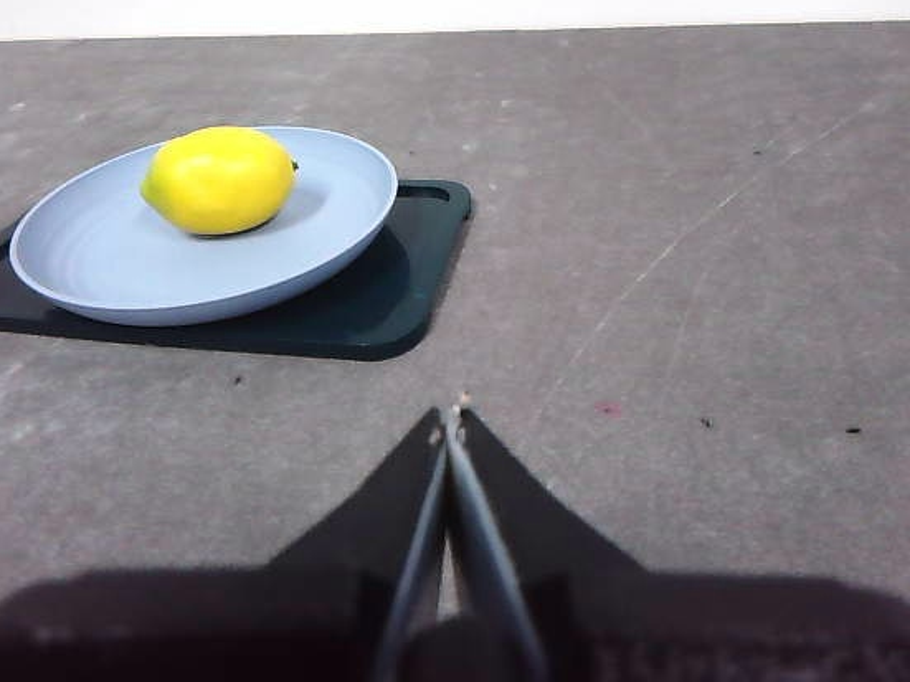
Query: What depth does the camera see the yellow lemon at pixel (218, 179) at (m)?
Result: 0.381 m
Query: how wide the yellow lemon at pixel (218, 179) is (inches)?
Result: 3.0 in
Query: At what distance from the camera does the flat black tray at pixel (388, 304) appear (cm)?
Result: 35.3 cm
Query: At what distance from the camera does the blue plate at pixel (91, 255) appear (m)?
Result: 0.401 m
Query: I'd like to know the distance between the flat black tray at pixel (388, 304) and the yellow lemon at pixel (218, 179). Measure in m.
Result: 0.113 m
